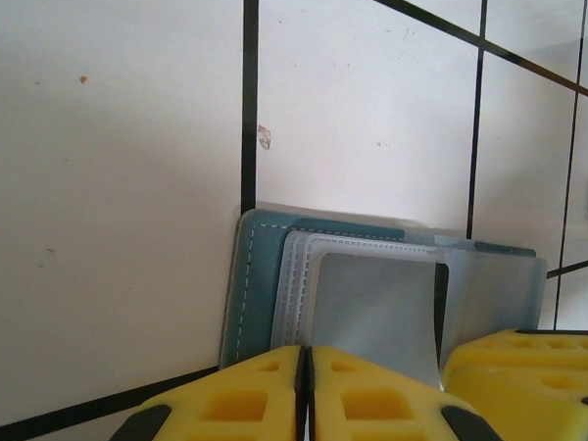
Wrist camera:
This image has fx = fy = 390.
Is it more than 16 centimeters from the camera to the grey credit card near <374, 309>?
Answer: No
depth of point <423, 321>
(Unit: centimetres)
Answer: The depth is 12.6 centimeters.
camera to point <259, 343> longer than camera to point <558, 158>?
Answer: No
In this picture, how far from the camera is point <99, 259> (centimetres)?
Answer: Its depth is about 7.4 centimeters.
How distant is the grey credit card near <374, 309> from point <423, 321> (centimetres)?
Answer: That's roughly 2.6 centimeters.
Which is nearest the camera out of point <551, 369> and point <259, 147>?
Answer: Point <259, 147> sits closer.
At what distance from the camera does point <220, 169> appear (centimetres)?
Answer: The depth is 8.7 centimeters.
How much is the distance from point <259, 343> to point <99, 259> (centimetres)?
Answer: Straight line: 4.1 centimeters.
